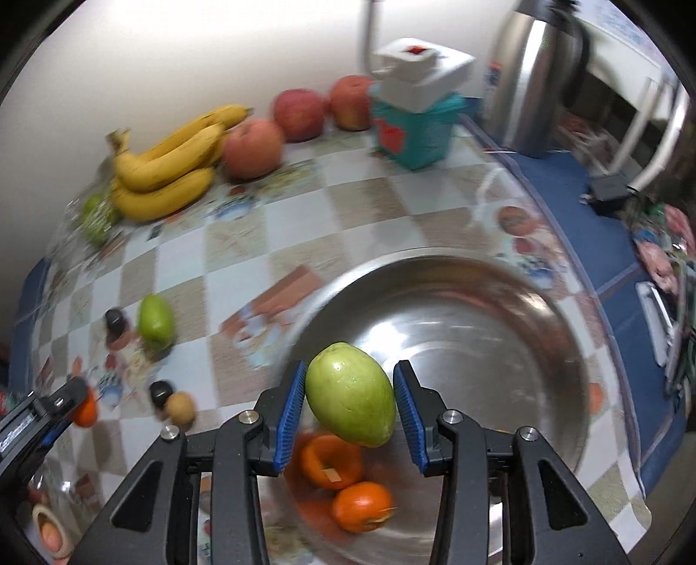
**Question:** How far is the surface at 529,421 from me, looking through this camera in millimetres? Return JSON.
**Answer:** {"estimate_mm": 155}

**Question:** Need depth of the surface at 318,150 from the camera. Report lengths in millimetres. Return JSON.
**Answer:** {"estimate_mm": 289}

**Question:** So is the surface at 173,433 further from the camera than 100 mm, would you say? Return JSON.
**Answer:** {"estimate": false}

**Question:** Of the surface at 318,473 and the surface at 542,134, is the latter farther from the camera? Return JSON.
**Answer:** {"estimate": true}

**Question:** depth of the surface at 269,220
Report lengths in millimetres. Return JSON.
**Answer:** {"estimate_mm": 245}

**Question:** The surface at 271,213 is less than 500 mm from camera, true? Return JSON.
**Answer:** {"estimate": true}

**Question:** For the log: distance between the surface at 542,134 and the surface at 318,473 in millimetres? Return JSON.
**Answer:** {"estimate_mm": 461}

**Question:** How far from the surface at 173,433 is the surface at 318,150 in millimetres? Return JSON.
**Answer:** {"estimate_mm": 319}

